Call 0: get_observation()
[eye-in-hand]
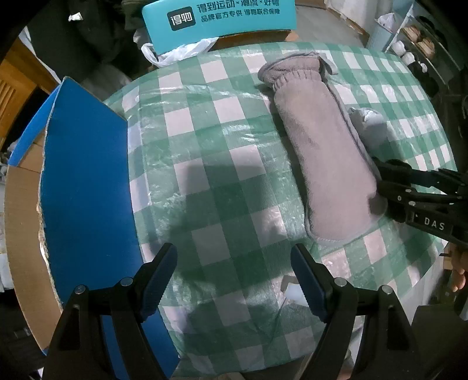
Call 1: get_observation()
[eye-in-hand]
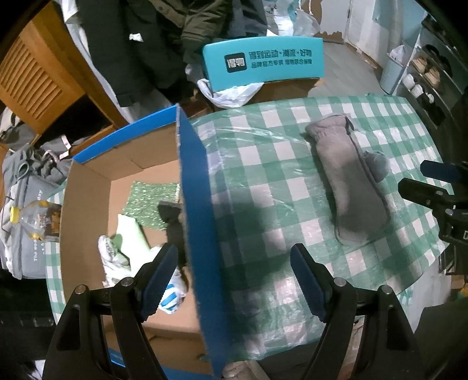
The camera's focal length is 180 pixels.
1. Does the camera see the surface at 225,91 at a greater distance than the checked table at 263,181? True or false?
True
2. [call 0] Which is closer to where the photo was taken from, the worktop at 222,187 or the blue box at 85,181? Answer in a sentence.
The blue box is nearer.
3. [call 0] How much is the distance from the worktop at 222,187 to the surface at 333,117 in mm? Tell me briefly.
Looks like 135 millimeters.
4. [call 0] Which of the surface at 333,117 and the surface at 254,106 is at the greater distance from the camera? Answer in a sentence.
It's the surface at 254,106.
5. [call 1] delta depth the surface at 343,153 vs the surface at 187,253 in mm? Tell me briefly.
Something like 94 millimeters.
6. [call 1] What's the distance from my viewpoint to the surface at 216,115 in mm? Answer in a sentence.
The camera is 301 millimeters from the surface at 216,115.
